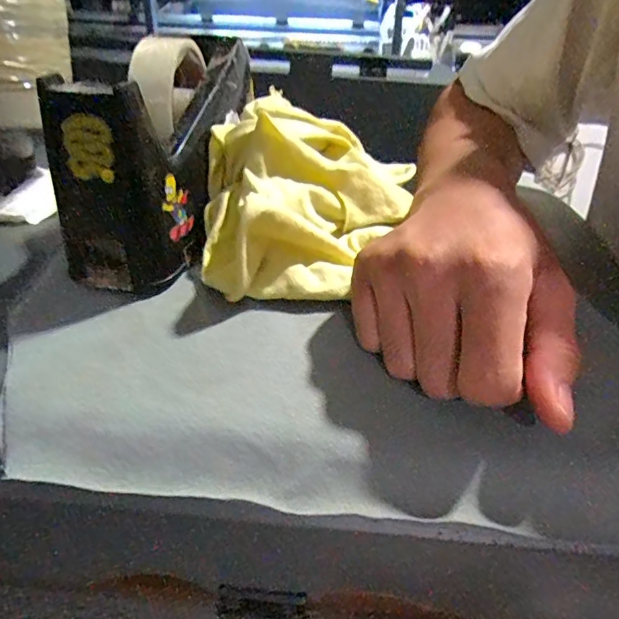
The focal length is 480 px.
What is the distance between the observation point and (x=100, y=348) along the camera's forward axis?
22.8cm

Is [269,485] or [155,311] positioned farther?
[155,311]

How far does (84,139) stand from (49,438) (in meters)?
0.133

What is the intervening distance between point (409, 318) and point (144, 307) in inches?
5.46

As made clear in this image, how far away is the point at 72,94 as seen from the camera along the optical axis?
0.213 m

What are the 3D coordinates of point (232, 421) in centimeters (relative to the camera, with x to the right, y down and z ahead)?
(-3.2, 4.7, 20.1)

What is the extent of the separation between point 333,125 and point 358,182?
58 mm

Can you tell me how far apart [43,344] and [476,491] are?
20.4 centimetres

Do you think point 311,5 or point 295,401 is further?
point 311,5

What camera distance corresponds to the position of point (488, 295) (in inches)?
7.09

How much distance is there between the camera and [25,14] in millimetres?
273

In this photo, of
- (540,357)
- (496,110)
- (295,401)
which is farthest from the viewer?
(496,110)

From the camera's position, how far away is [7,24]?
267mm

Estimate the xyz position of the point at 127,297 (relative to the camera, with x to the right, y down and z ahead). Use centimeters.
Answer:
(-9.7, -0.6, 25.8)

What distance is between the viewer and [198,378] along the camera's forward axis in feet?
0.710

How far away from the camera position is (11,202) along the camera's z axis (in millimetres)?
317

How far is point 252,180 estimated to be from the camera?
0.270m

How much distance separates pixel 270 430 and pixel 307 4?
175.0cm

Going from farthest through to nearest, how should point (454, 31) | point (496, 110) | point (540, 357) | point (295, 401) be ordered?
point (454, 31)
point (496, 110)
point (295, 401)
point (540, 357)

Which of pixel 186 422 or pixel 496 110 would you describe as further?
pixel 496 110

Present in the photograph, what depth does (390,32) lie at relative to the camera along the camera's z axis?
1.581 metres

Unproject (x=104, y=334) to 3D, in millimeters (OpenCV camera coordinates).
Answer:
(-100, 12, 237)

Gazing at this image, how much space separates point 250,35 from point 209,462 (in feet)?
5.737
